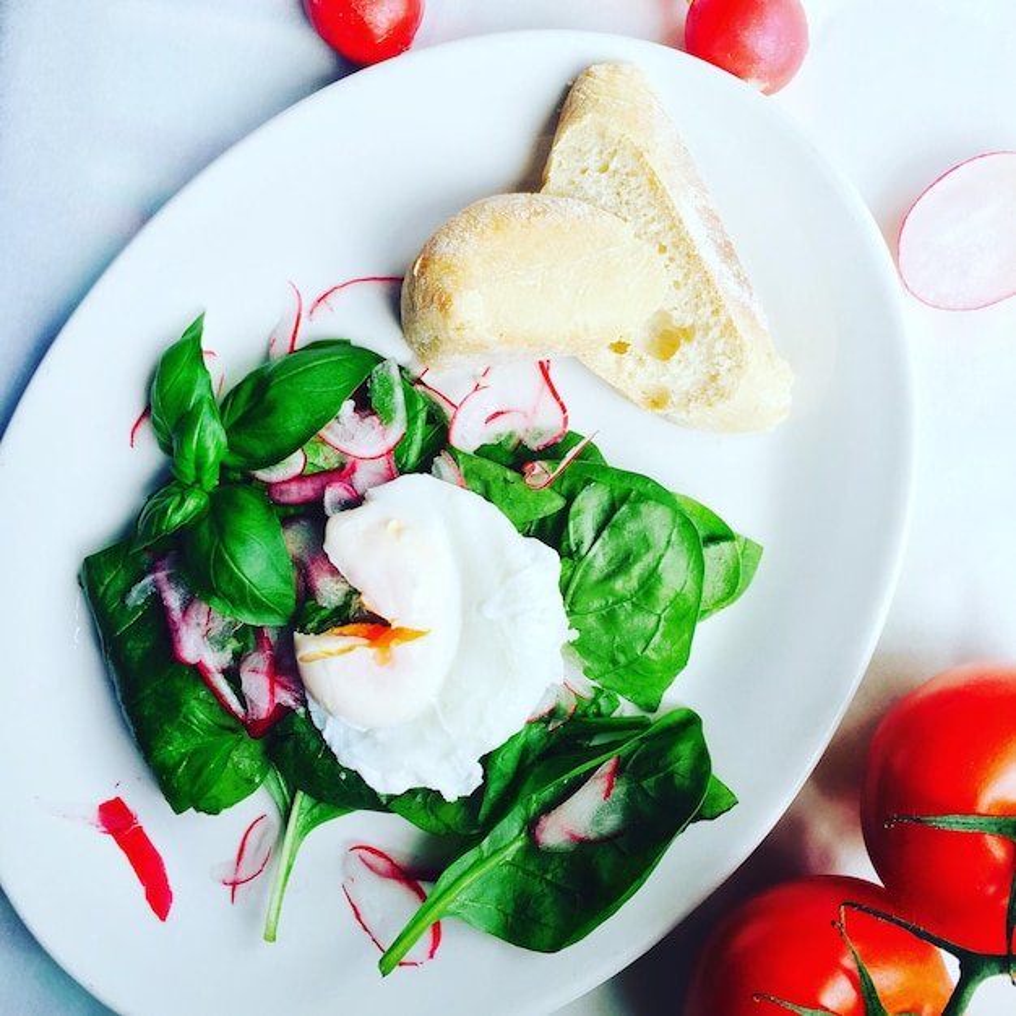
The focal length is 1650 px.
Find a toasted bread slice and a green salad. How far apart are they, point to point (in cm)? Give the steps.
Toasted bread slice: at (695, 249), depth ≈ 43.8 cm
Green salad: at (279, 586), depth ≈ 42.7 cm
Gap in the image plane ≈ 14.1 cm
Depth gap = 43.8 − 42.7 = 1.1 cm
Straight-line distance = √(gap in the image plane² + depth gap²) = √(14.1² + 1.1²) = 14.1 cm
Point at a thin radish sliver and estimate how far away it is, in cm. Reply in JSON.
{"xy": [385, 901], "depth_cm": 45.9}
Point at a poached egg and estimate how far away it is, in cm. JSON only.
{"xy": [432, 637], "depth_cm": 42.3}
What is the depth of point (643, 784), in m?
0.444
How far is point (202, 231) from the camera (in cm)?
44.5
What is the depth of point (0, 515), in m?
0.443
